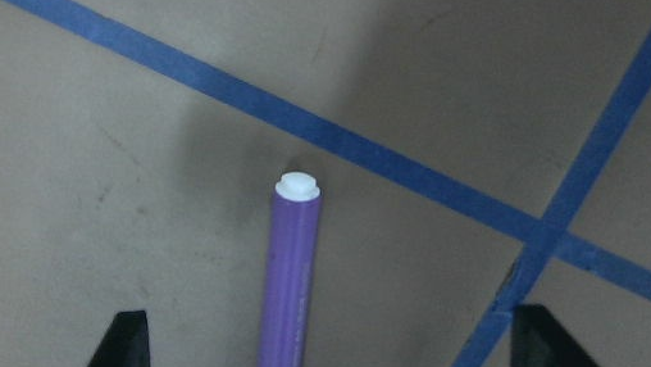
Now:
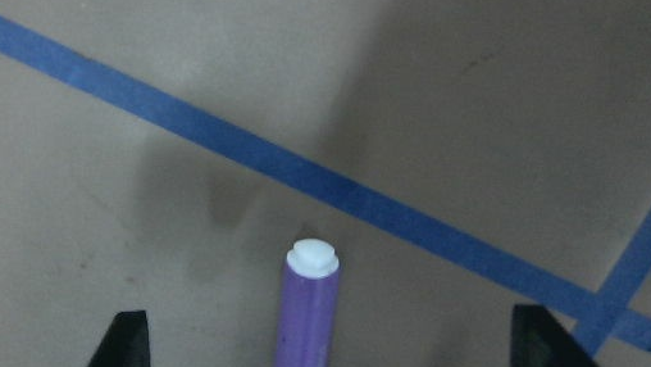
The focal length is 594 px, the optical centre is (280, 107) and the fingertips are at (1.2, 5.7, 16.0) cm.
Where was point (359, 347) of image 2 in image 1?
[338, 265]
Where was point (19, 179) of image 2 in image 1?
[46, 123]
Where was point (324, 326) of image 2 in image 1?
[308, 244]
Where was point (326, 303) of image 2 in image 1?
[309, 224]
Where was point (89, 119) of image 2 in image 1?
[107, 70]
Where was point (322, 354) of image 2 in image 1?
[306, 269]
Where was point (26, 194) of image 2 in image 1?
[52, 136]
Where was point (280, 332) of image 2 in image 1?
[270, 251]
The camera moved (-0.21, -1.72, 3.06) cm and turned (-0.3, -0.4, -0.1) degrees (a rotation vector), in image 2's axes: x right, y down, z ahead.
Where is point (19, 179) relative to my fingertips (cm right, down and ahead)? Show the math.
In image 1: (46, 123)
Lens distortion: small
Without the rotation = (46, 123) rotated by (0.3, 0.4, 0.1) degrees = (51, 119)
Shift in y = 119 - 179 = -60 px
Pixels from centre = 119 - 107 = 12 px
Depth = (focal length * move down - pixels from centre * move ahead) / shift = (594 * (-1.72) - 12 * 3.06) / (-60) = (-1021.68 - 36.72) / (-60) = -1058.4 / (-60) = 17.6 cm
Right of the camera = (x - centre x) * depth / focal length = (19 - 280) * 17.6 / 594 = -7.7 cm
Down from the camera = (y - centre y) * depth / focal length = (179 - 107) * 17.6 / 594 = 2.1 cm
Offset = (right, down, depth) - fingertips = (-7.7, 2.1, 17.6) - (1.2, 5.7, 16.0) = (-8.9, -3.6, 1.6) cm
If I closed now, would that point be between the fingertips? no
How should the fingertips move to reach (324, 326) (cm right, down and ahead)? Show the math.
In image 1: (308, 244)
Lens distortion: small
Without the rotation = (308, 244) rotated by (0.3, 0.4, 0.1) degrees = (312, 241)
Shift in y = 241 - 326 = -85 px
Pixels from centre = 241 - 107 = 134 px
Depth = (focal length * move down - pixels from centre * move ahead) / shift = (594 * (-1.72) - 134 * 3.06) / (-85) = (-1021.68 - 410.04) / (-85) = -1431.72 / (-85) = 16.8 cm
Right of the camera = (x - centre x) * depth / focal length = (324 - 280) * 16.8 / 594 = 1.2 cm
Down from the camera = (y - centre y) * depth / focal length = (326 - 107) * 16.8 / 594 = 6.2 cm
Offset = (right, down, depth) - fingertips = (1.2, 6.2, 16.8) - (1.2, 5.7, 16.0) = (0.0, 0.5, 0.8) cm
If I closed now, would that point be between the fingertips? maybe
